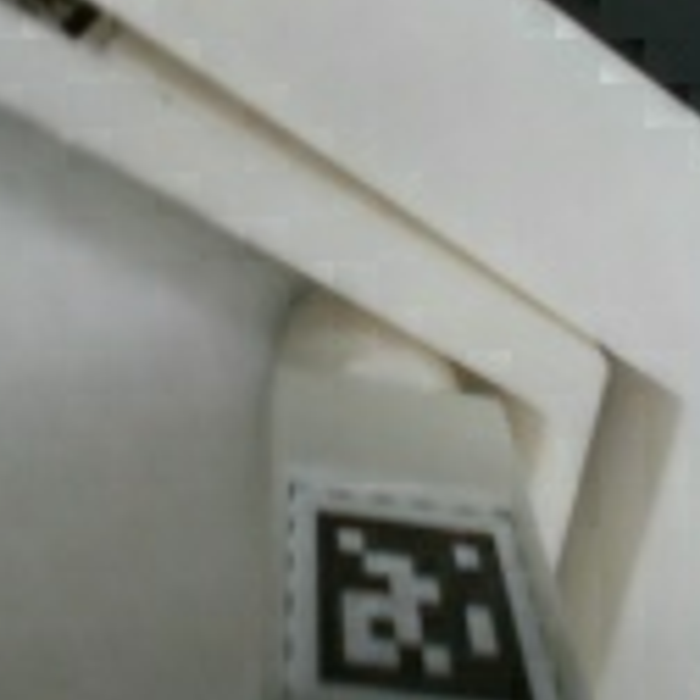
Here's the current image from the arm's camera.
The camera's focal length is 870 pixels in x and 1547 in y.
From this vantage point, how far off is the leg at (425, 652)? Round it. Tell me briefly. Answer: Looks like 3 inches.
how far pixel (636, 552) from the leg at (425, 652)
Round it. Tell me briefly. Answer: roughly 2 inches
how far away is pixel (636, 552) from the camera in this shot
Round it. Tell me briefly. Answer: It's roughly 5 inches from the lens.
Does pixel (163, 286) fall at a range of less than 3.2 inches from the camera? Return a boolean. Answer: false
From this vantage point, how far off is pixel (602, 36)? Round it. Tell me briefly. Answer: Roughly 5 inches from the viewpoint.
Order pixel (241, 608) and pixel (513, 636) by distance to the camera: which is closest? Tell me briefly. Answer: That's pixel (513, 636).
